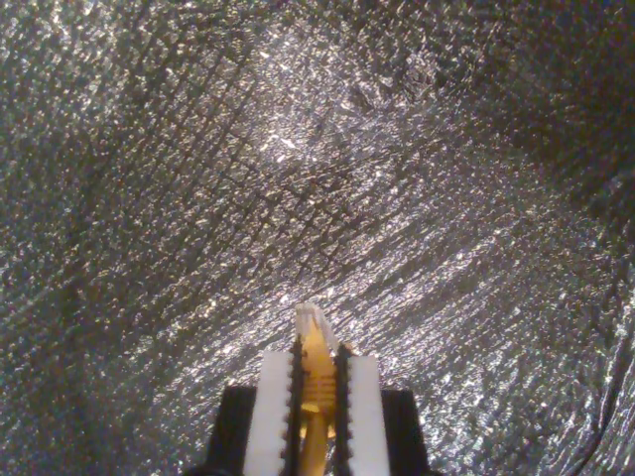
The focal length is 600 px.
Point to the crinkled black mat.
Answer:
(299, 149)

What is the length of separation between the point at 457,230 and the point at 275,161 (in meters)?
0.093

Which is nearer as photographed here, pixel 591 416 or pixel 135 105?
pixel 135 105

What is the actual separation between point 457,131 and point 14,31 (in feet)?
0.632

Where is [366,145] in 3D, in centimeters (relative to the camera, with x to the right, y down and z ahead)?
(1.9, -4.1, 27.5)

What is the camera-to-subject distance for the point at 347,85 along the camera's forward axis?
0.268 meters

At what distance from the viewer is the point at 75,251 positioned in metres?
0.272

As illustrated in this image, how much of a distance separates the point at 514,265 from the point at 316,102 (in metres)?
0.125

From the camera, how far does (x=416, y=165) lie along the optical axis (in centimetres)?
28.0

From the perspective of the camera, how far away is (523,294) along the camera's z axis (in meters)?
0.303

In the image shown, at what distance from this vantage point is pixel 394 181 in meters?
0.281

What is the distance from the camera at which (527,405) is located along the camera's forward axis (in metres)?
0.319

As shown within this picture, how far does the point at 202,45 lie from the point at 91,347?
14.7 cm

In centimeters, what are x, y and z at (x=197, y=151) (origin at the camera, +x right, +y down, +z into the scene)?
(-5.6, -3.8, 26.7)

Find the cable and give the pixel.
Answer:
(316,372)

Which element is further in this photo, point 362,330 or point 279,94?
point 362,330

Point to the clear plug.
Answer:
[310,321]

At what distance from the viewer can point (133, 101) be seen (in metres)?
0.259

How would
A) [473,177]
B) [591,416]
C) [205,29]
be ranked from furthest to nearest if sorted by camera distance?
[591,416], [473,177], [205,29]

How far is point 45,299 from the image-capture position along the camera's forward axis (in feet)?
0.905
